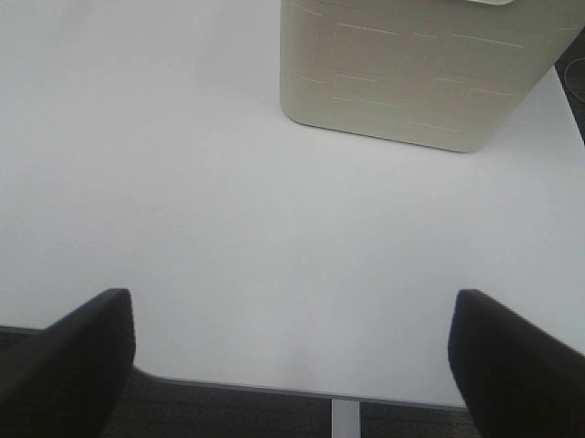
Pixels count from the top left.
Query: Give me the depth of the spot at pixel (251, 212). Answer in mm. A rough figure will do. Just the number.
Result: 396
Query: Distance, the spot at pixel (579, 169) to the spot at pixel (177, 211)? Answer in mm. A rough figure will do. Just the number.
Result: 402
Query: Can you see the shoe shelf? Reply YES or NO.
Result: NO.
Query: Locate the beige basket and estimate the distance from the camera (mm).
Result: (411, 73), 361 mm
